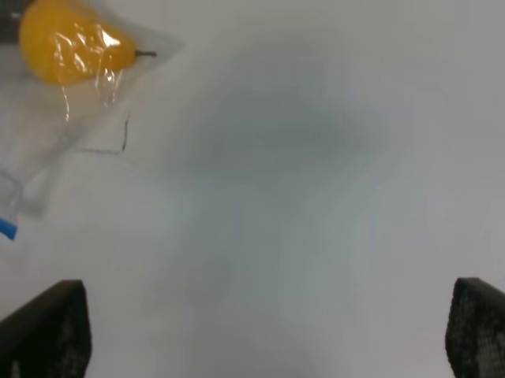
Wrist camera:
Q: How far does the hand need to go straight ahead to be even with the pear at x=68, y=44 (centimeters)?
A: around 33 cm
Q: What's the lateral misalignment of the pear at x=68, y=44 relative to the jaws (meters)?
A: 0.15 m to the left
